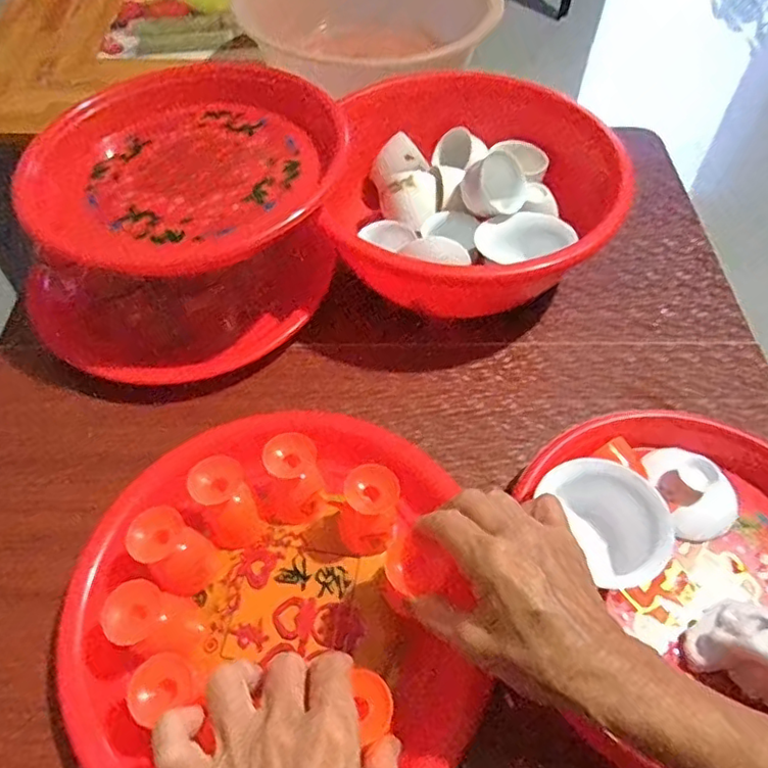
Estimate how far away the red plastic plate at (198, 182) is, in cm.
50.2
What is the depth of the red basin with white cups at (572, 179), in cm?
56.1
